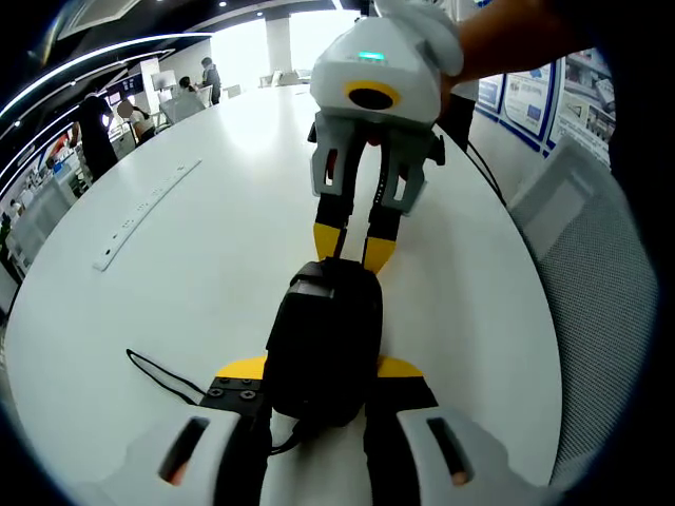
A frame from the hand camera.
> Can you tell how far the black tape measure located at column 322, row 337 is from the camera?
7.7 cm
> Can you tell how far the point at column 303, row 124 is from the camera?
50.0 cm
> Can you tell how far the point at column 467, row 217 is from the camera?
24.9 cm
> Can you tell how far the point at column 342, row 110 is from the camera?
12.0 cm
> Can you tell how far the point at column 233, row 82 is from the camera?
393.1 cm
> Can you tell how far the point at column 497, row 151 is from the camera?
136.8 cm
